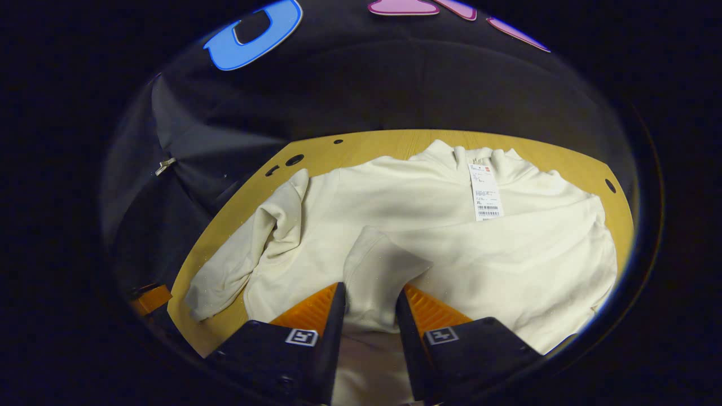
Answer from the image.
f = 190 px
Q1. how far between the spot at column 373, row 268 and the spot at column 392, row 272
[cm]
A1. 1.7

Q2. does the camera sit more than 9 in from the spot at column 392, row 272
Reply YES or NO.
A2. NO

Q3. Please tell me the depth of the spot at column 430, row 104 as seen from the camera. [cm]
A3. 29.8

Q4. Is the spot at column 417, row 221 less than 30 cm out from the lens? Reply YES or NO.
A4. YES

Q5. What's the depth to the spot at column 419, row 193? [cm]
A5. 23.5

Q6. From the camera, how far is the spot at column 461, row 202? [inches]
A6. 8.0

